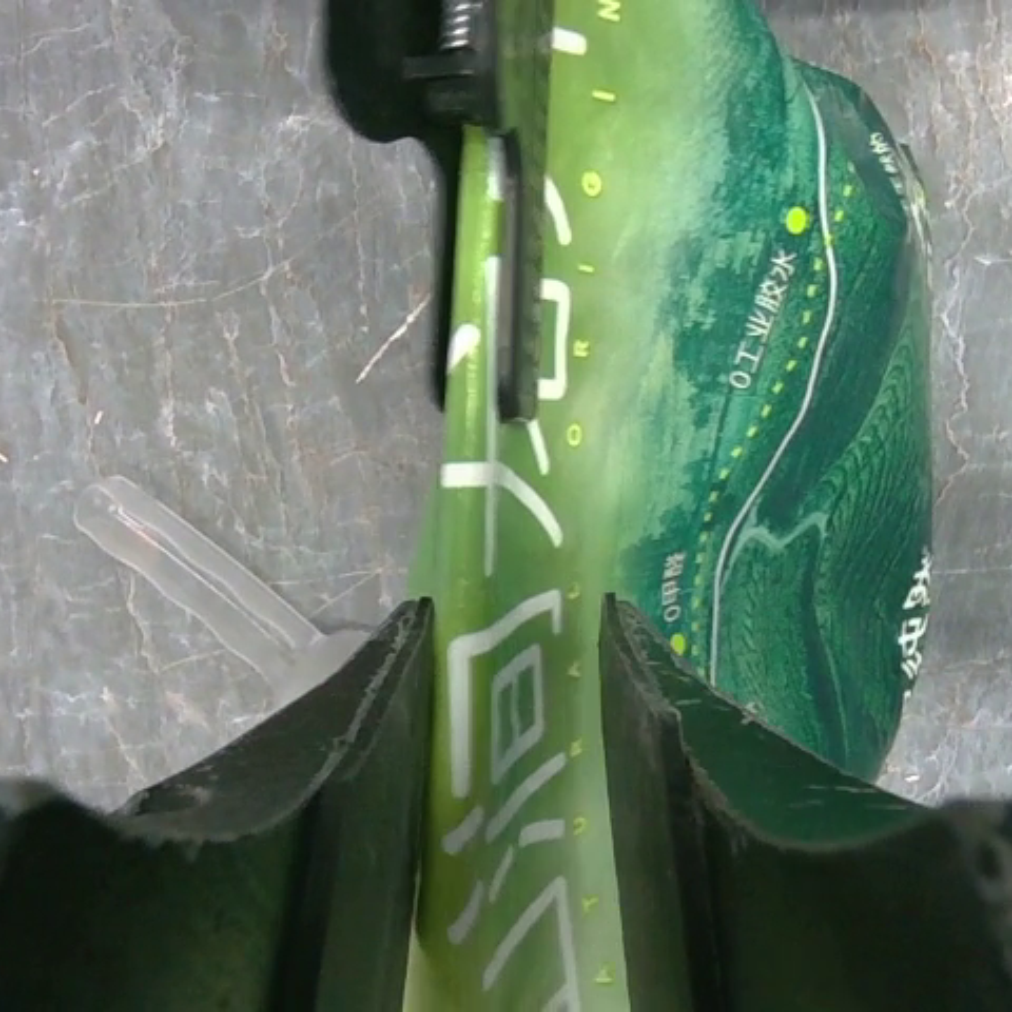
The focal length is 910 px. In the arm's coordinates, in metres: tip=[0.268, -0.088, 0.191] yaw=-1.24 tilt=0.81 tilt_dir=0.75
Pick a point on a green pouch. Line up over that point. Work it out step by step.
Green pouch: pixel (703, 490)
Where the gripper would land: (722, 486)
Error right in the picture ~ 0.024 m (as if seen from straight overhead; perspective puts the point's pixel left of the landing spot)
Error up in the picture ~ 0.019 m
Picture right, in the arm's axes = (cos(yaw), sin(yaw)) = (cos(-1.24), sin(-1.24)) = (0.325, -0.946)
Picture up, in the arm's axes = (-sin(yaw), cos(yaw)) = (0.946, 0.325)
Move = error right * picture right + error up * picture up = 0.024 * (0.325, -0.946) + 0.019 * (0.946, 0.325) = (0.026, -0.017) m
New position = tip + move = (0.268, -0.088) + (0.026, -0.017) = (0.294, -0.105) m
Length of the move = sqrt(0.026**2 + (-0.017)**2) = 0.031 m
Already lined up (within 0.02 m)? 0.031 >= 0.02, so no
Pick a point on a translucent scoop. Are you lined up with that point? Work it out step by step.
Translucent scoop: pixel (144, 536)
Where the gripper would land: (722, 486)
Error right in the picture ~ -0.253 m
Error up in the picture ~ -0.035 m
Picture right, in the arm's axes = (cos(yaw), sin(yaw)) = (cos(-1.24), sin(-1.24)) = (0.325, -0.946)
Picture up, in the arm's axes = (-sin(yaw), cos(yaw)) = (0.946, 0.325)
Move = error right * picture right + error up * picture up = -0.253 * (0.325, -0.946) + (-0.035) * (0.946, 0.325) = (-0.115, 0.228) m
New position = tip + move = (0.268, -0.088) + (-0.115, 0.228) = (0.153, 0.140) m
Length of the move = sqrt((-0.115)**2 + 0.228**2) = 0.255 m
Lined up (within 0.02 m)? 0.255 >= 0.02, so no
